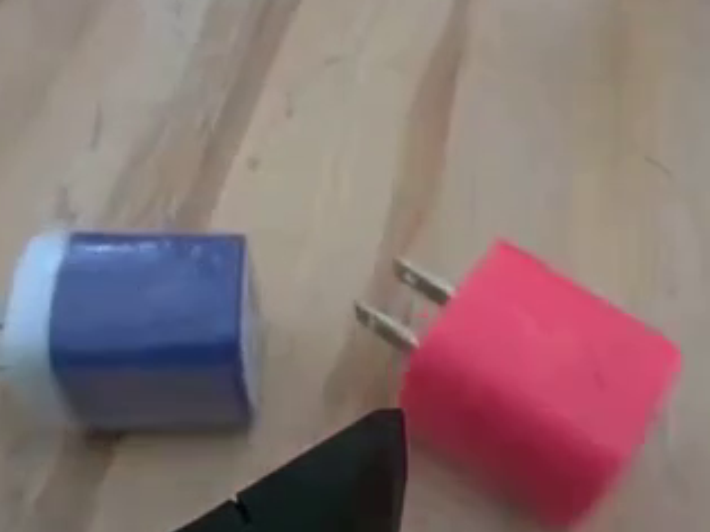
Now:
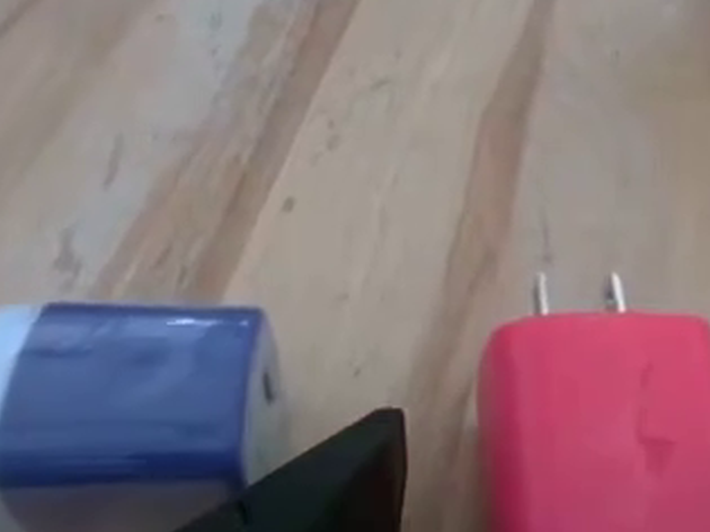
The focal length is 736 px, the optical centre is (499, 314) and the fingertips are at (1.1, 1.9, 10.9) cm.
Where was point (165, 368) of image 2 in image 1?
[175, 281]
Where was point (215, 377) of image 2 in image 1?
[216, 287]
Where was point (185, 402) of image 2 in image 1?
[195, 307]
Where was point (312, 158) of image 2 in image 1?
[272, 124]
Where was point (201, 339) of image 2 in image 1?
[202, 259]
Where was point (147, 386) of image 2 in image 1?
[163, 296]
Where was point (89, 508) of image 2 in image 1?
[126, 391]
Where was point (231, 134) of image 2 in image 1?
[198, 104]
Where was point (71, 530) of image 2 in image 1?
[110, 410]
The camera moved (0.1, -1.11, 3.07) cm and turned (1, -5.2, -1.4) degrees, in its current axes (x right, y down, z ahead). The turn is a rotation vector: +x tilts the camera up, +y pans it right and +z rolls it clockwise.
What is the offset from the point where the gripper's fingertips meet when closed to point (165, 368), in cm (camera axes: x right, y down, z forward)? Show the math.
In image 1: (175, 281)
Lens distortion: small
Without the rotation = (175, 281) rotated by (-1, 5.2, 1.4) degrees = (253, 288)
Shift in x = 253 − 165 = 88 px
Pixels from centre = 253 − 499 = -246 px
Depth = (focal length × move right − pixels from centre × move ahead) ÷ shift = (736 × 0.1 − (-246) × 3.07) ÷ 88 = (73.6 − (-755.22)) ÷ 88 = 828.82 ÷ 88 = 9.4 cm
Right of the camera = (x − centre x) × depth ÷ focal length = (165 − 499) × 9.4 ÷ 736 = -4.3 cm
Down from the camera = (y − centre y) × depth ÷ focal length = (368 − 314) × 9.4 ÷ 736 = 0.7 cm
From the fingertips = (right, down, depth) − fingertips = (-4.3, 0.7, 9.4) − (1.1, 1.9, 10.9) = (-5.4, -1.2, -1.5) cm
Between the fingers? no
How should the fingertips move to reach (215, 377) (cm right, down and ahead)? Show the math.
In image 1: (216, 287)
Lens distortion: small
Without the rotation = (216, 287) rotated by (-1, 5.2, 1.4) degrees = (291, 295)
Shift in y = 295 − 377 = -82 px
Pixels from centre = 295 − 314 = -19 px
Depth = (focal length × move down − pixels from centre × move ahead) ÷ shift = (736 × (-1.11) − (-19) × 3.07) ÷ (-82) = (-816.96 − (-58.33)) ÷ (-82) = -758.63 ÷ (-82) = 9.3 cm
Right of the camera = (x − centre x) × depth ÷ focal length = (215 − 499) × 9.3 ÷ 736 = -3.6 cm
Down from the camera = (y − centre y) × depth ÷ focal length = (377 − 314) × 9.3 ÷ 736 = 0.8 cm
From the fingertips = (right, down, depth) − fingertips = (-3.6, 0.8, 9.3) − (1.1, 1.9, 10.9) = (-4.7, -1.1, -1.6) cm
Between the fingers? maybe
